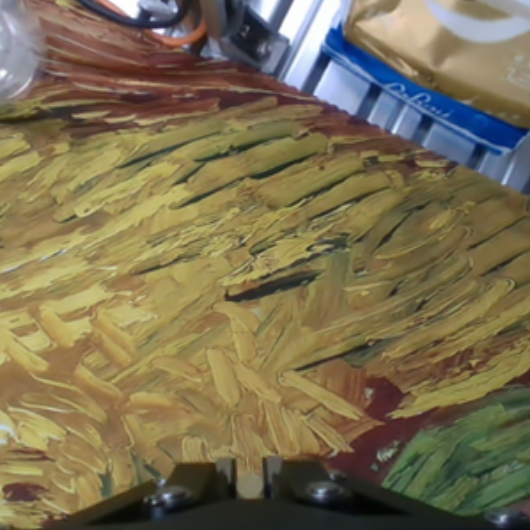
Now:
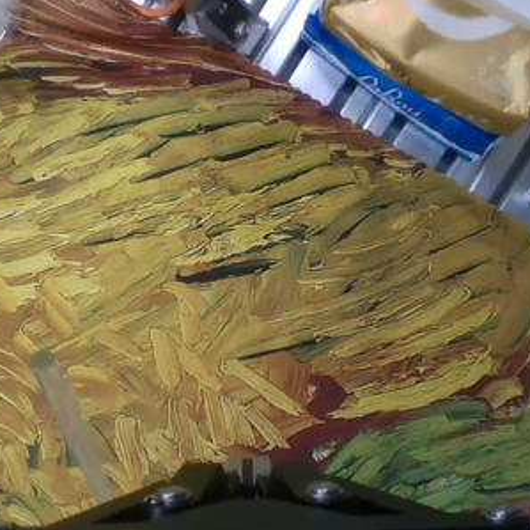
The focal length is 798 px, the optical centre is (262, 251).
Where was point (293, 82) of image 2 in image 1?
[318, 95]
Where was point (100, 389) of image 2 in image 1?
[163, 412]
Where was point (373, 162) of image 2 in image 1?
[405, 165]
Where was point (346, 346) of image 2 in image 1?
[398, 347]
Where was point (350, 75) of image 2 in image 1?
[374, 83]
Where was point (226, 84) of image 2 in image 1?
[254, 104]
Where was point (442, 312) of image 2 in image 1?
[488, 305]
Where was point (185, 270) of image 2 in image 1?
[233, 289]
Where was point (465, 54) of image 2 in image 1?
[492, 55]
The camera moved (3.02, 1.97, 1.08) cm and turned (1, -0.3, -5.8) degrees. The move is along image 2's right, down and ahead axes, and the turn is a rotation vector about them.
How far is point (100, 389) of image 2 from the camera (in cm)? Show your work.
Match in image 1: (163, 412)
Lens distortion: small
Without the rotation = (163, 412) rotated by (-1, 0.3, 5.8) degrees = (150, 416)
Parallax in x = 150 - 100 = 50 px
Pixels from centre = 150 - 262 = -112 px
Depth = (focal length × move right - pixels from centre × move ahead) / parallax = (798 × 3.02 - (-112) × 1.08) / 50 = (2409.96 - (-120.96)) / 50 = 2530.92 / 50 = 50.6 cm
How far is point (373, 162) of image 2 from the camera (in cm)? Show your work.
Match in image 1: (405, 165)
Lens distortion: small
Without the rotation = (405, 165) rotated by (-1, 0.3, 5.8) degrees = (416, 194)
Parallax in x = 416 - 373 = 43 px
Pixels from centre = 416 - 262 = 154 px
Depth = (focal length × move right - pixels from centre × move ahead) / parallax = (798 × 3.02 - 154 × 1.08) / 43 = (2409.96 - 166.32) / 43 = 2243.64 / 43 = 52.2 cm
